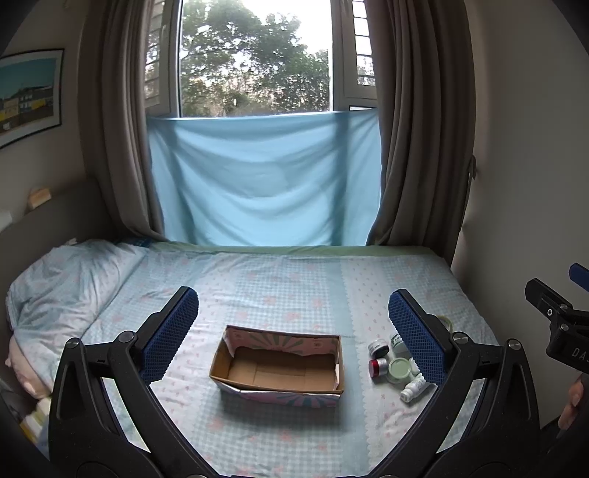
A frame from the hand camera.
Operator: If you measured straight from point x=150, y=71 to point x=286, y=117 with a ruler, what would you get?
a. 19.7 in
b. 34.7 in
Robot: b.
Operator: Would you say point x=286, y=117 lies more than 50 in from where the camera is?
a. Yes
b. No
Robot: b.
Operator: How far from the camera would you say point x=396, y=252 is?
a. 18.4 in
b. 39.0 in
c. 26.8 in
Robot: b.
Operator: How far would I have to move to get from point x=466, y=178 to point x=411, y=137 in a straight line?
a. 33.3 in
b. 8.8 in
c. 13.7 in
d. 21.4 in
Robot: c.
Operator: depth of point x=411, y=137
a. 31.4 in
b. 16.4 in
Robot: a.
